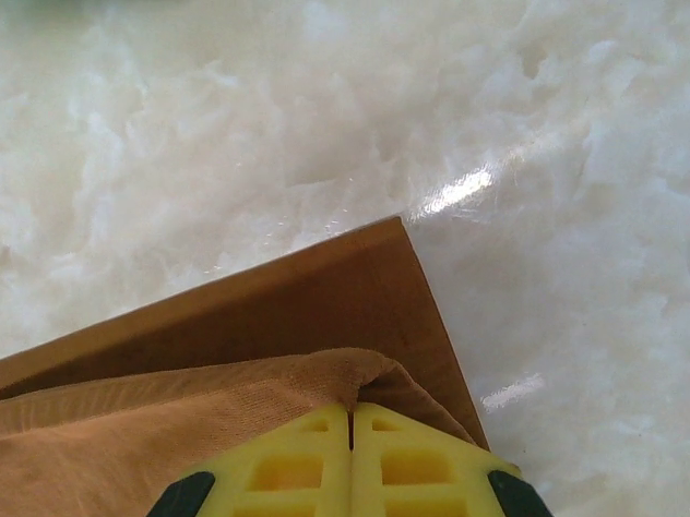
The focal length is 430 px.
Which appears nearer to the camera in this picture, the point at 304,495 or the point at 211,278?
the point at 304,495

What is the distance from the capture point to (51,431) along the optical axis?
209 millimetres

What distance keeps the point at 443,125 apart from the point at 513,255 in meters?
0.065

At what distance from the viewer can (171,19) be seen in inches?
7.52

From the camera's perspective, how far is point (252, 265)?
204mm

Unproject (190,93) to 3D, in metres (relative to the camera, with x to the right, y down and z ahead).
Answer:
(-0.070, -0.075, 0.195)

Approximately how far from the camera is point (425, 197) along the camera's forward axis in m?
0.192

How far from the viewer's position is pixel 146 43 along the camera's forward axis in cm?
19.4

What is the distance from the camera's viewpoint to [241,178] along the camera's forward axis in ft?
0.652

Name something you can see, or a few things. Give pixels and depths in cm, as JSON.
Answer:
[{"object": "table", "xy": [542, 129], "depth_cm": 18.3}]

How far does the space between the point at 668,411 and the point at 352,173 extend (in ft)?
0.599

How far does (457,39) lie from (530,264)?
4.01 inches

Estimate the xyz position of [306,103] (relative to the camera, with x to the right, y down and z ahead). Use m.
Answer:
(-0.017, -0.069, 0.191)

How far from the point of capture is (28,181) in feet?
0.686

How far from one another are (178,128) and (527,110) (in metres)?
0.155

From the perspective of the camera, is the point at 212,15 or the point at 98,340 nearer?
the point at 212,15

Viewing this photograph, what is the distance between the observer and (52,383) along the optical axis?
223 mm
